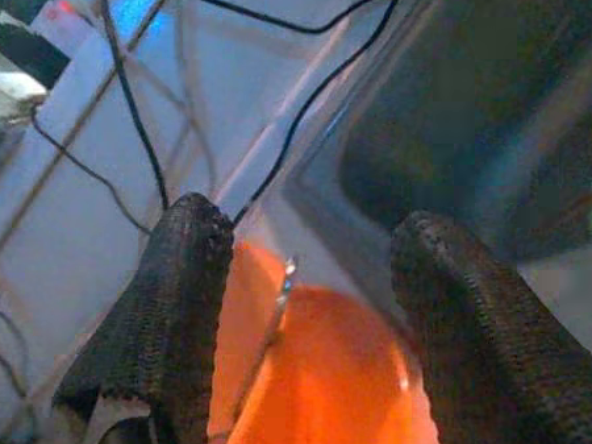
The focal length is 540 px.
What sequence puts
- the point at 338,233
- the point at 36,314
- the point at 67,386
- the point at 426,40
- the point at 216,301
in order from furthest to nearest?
the point at 36,314 > the point at 426,40 > the point at 338,233 > the point at 216,301 > the point at 67,386

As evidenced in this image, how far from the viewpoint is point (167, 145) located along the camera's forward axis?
0.528 metres

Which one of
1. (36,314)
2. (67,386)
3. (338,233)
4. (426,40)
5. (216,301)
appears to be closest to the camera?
(67,386)

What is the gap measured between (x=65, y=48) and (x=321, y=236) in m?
0.355

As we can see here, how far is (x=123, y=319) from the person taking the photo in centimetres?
6.7

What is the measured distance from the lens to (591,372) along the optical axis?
0.063m

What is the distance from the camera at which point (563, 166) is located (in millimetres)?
450

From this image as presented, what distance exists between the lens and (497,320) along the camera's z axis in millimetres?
69

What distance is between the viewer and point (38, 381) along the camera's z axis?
583mm

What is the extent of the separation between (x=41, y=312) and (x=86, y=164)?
174 millimetres

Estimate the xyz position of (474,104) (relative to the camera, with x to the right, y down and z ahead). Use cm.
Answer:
(16.0, -10.5, 48.5)

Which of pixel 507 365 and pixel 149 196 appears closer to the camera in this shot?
pixel 507 365

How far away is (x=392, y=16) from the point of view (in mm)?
523

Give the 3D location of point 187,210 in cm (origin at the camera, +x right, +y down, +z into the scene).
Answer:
(-2.0, -0.2, 9.6)

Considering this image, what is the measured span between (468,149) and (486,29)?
0.107 m

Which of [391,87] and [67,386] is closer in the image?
[67,386]

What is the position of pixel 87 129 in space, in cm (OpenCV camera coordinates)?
(-20.5, -8.9, 50.6)

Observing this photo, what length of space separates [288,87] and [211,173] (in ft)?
0.397

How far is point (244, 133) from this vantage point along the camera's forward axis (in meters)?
0.554

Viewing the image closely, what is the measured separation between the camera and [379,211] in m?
0.396

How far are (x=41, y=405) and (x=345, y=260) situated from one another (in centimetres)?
44.9

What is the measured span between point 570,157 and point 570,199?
5.0 centimetres

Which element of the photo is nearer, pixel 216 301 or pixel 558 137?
pixel 216 301
